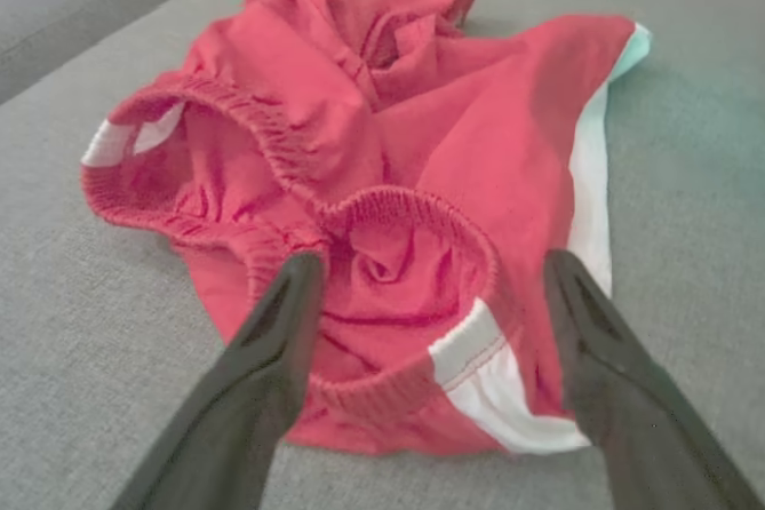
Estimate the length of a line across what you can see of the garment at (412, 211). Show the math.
True size ≈ 20.2 cm
Edge pixels: (84, 161), (607, 242)
Size in the image = √((607 - 84)² + (242 - 161)²) = 529 px
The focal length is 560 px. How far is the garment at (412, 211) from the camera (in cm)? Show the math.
Distance = focal length · true size / size in the image = 560 · 20.2 / 529 = 21.4 cm
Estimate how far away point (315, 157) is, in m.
0.199
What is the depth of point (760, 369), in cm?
20.7
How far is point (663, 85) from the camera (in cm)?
31.2
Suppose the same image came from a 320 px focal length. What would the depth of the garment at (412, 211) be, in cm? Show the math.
Distance = focal length · true size / size in the image = 320 · 20.2 / 529 = 12.2 cm
